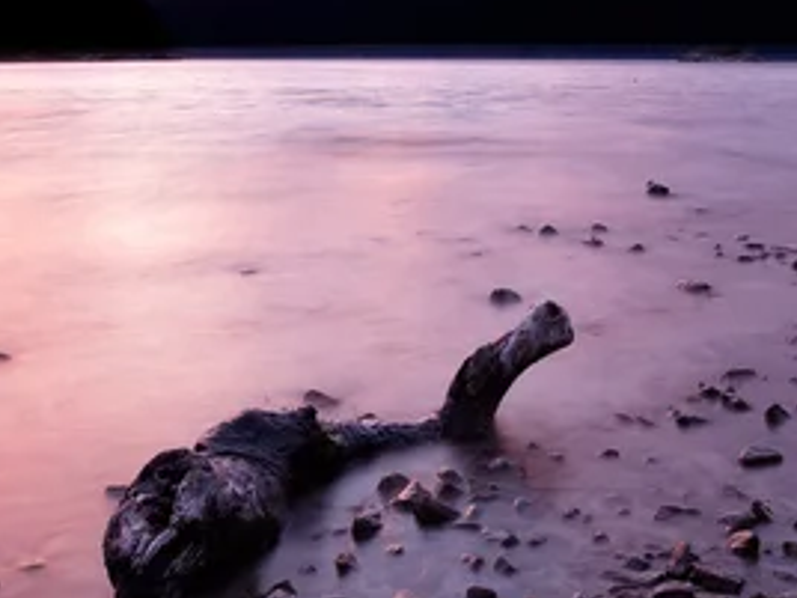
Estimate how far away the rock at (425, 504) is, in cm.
497.3
